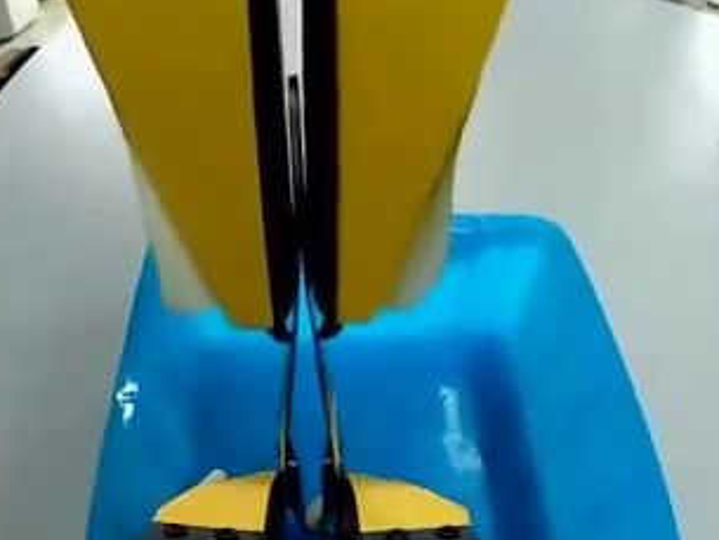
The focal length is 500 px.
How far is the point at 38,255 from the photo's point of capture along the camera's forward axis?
0.193 metres

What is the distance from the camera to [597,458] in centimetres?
11.2

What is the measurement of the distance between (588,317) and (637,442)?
0.038 m

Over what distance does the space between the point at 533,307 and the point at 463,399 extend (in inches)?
1.47

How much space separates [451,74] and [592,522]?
0.118 metres

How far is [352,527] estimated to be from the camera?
0.083 m

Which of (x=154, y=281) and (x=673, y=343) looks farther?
(x=673, y=343)

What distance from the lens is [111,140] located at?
0.257 m

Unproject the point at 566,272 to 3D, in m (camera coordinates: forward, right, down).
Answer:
(0.135, 0.060, 0.001)

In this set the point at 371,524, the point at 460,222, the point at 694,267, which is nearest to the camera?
the point at 371,524

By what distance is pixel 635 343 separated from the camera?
0.179 metres

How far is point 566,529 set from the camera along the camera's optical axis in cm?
11.8

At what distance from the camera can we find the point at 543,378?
0.142 meters

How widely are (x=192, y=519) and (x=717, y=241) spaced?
10.89 inches

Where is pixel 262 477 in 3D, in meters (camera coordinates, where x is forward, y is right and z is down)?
(0.103, -0.021, 0.047)

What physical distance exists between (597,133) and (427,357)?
8.34 inches

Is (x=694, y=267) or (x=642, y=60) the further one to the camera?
(x=642, y=60)

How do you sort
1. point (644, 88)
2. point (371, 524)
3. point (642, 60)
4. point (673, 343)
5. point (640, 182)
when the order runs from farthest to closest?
point (642, 60), point (644, 88), point (640, 182), point (673, 343), point (371, 524)

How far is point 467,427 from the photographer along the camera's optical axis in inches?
5.92

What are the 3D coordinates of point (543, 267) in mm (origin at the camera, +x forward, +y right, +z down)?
(145, 56, 0)

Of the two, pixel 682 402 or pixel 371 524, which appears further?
pixel 682 402

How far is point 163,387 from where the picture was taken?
4.81 inches

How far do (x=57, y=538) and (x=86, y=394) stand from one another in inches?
2.09
